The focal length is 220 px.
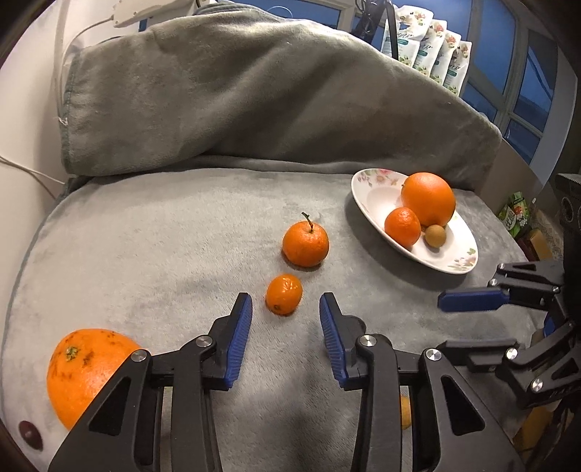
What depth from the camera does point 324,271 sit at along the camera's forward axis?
0.586 feet

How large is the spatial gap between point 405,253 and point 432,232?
8.2 cm

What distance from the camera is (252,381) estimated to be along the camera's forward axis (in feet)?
0.364

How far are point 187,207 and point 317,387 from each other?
0.628ft

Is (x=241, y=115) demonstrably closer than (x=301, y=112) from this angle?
Yes

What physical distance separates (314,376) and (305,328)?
0.034m

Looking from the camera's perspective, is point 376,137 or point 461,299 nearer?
point 461,299

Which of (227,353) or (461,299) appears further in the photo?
(461,299)

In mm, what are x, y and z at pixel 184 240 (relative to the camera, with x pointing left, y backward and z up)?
(86, -176, 0)

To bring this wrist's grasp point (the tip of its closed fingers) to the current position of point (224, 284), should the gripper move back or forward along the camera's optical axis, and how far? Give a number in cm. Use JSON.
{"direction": "forward", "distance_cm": 2.5}

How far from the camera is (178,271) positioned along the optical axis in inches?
6.11

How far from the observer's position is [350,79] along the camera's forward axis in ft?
0.706

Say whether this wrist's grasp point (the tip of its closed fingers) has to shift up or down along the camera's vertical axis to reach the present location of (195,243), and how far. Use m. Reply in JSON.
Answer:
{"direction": "up", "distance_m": 0.033}

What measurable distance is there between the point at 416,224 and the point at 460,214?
21.5 centimetres

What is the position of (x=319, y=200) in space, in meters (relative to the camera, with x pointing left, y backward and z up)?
(-0.038, -0.245, 0.045)

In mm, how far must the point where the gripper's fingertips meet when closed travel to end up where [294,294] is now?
14

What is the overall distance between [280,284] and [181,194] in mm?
151

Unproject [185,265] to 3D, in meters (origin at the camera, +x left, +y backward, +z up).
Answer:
(0.077, -0.160, -0.019)

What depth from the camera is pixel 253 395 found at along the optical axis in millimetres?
105

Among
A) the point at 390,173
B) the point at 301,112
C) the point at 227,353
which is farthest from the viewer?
the point at 390,173

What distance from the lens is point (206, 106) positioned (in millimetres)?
201

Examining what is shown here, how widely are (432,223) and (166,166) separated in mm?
334

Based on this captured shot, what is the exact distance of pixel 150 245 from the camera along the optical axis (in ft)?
0.540

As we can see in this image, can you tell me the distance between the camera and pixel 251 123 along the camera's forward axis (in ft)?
0.781

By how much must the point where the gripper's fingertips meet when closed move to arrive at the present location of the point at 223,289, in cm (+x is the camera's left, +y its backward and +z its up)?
(4.4, -2.2, 0.0)

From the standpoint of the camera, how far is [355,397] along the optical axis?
4.26 inches

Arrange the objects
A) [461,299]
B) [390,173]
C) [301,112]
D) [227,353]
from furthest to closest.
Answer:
[390,173] → [301,112] → [461,299] → [227,353]
